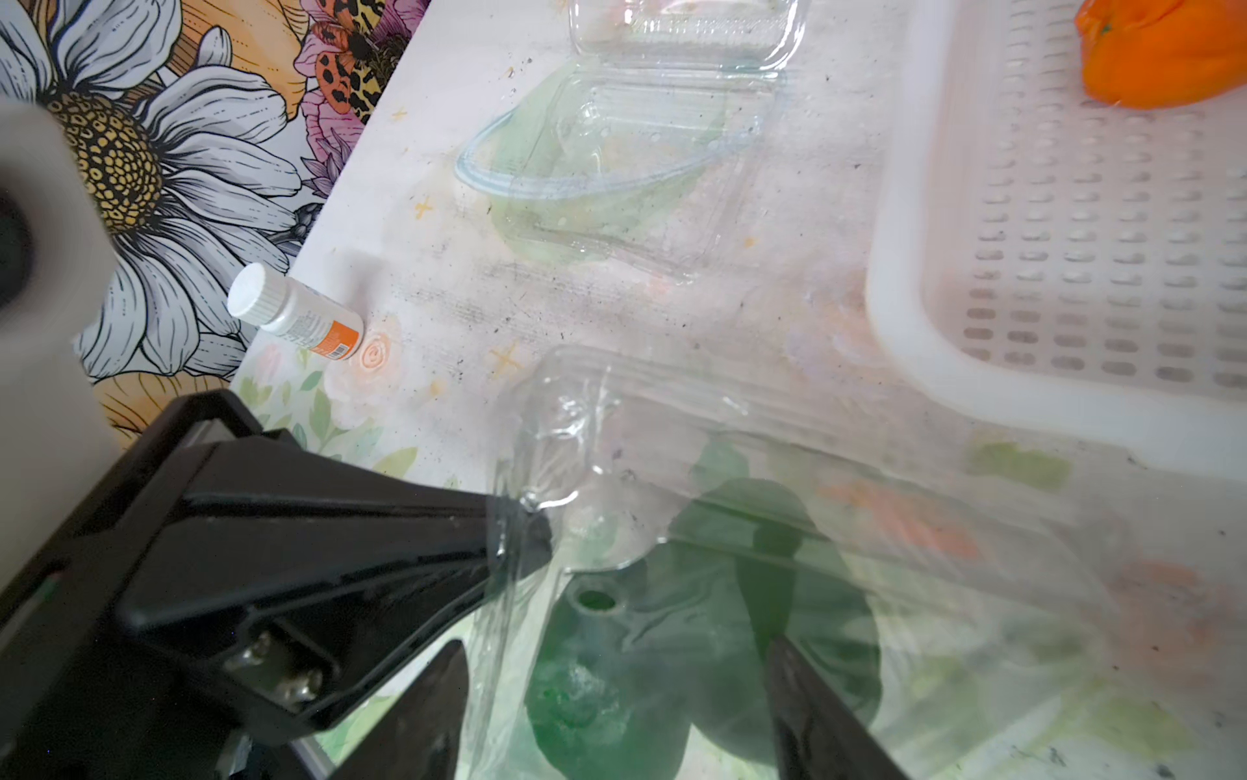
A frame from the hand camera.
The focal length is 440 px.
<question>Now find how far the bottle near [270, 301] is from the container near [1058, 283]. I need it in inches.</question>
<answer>18.0 inches.</answer>
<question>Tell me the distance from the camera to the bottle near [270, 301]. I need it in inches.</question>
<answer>12.1 inches.</answer>
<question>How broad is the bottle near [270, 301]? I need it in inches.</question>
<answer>1.5 inches.</answer>
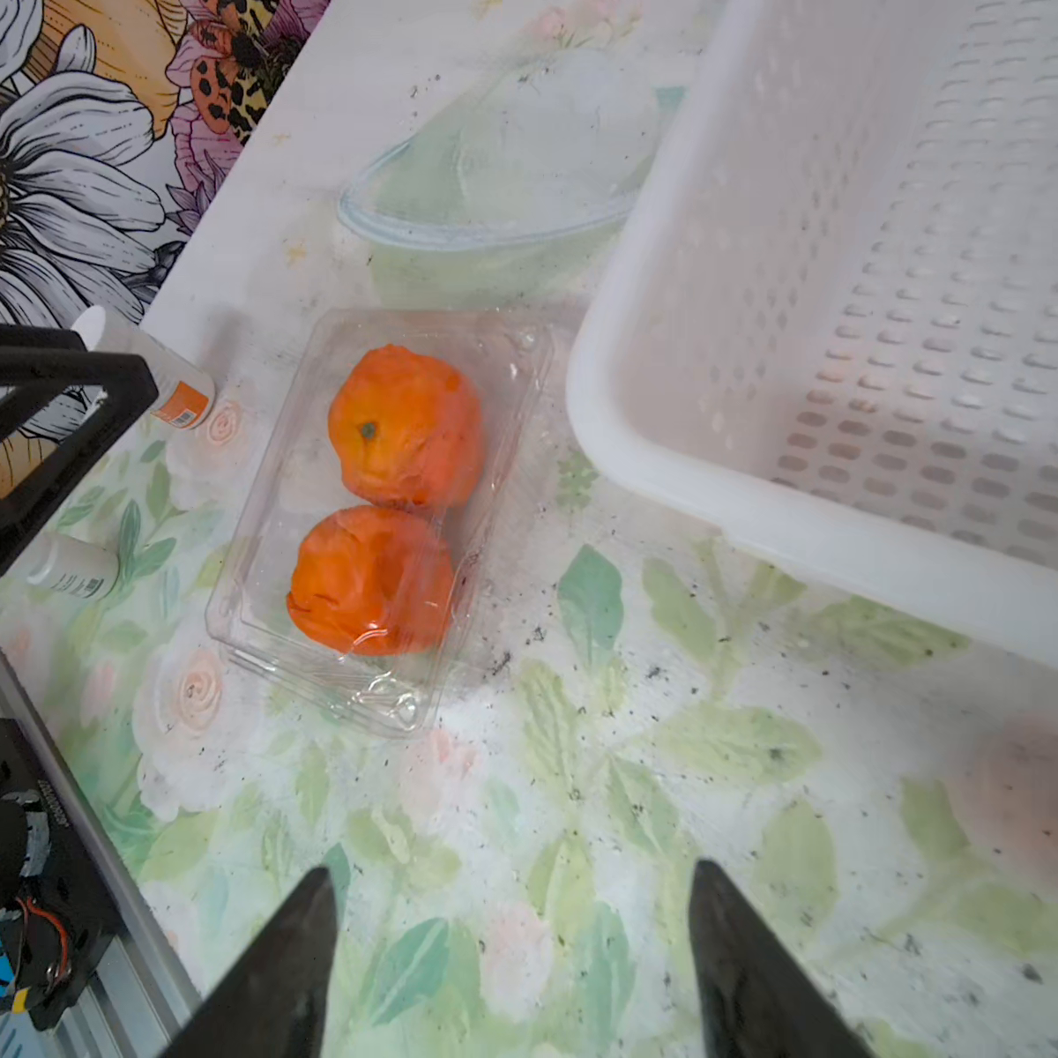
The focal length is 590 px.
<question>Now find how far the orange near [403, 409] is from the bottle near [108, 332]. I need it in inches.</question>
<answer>8.6 inches.</answer>
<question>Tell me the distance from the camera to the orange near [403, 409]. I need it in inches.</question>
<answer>11.1 inches.</answer>
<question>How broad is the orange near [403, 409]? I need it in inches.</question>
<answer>3.1 inches.</answer>
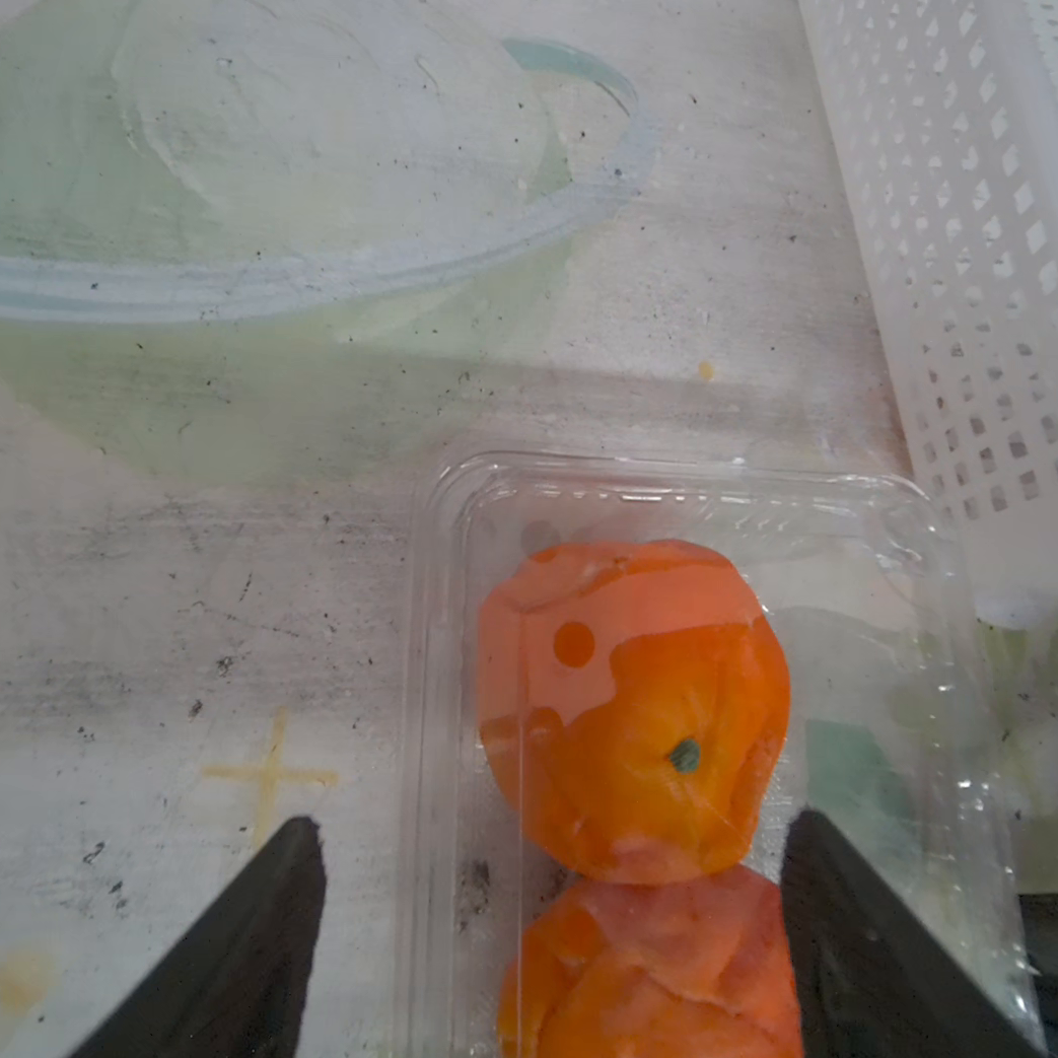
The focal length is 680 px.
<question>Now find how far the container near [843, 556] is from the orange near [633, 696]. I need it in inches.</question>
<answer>4.6 inches.</answer>
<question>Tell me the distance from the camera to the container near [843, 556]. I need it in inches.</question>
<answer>9.0 inches.</answer>
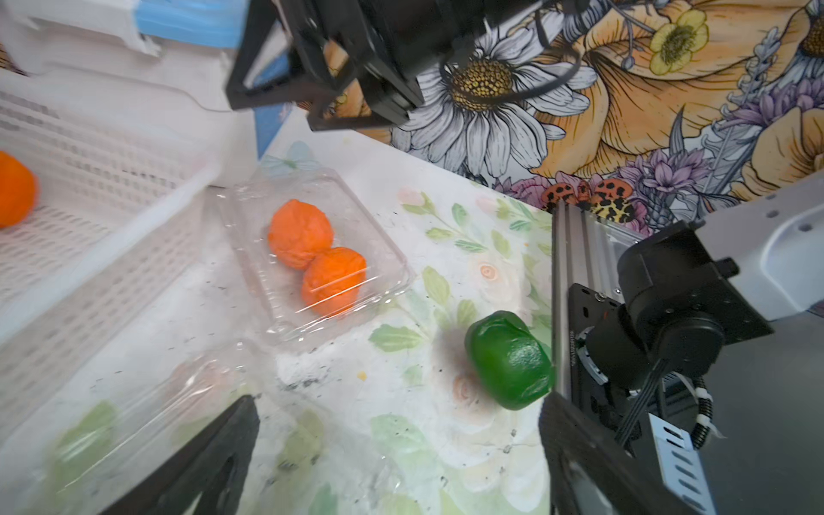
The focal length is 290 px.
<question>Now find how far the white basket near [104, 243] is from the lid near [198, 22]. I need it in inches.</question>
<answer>7.5 inches.</answer>
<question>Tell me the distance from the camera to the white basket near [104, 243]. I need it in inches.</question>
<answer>6.4 inches.</answer>
